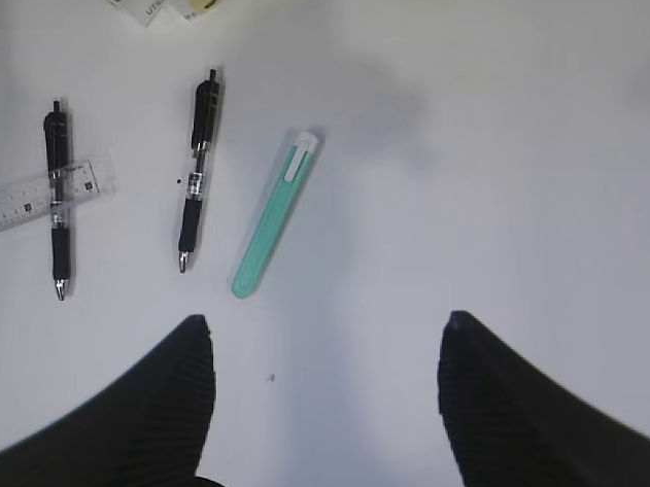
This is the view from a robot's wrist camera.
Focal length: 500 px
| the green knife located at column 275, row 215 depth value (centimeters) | 35.5 |
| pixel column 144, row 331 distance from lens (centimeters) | 38.4 |
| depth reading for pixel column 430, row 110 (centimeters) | 34.7 |
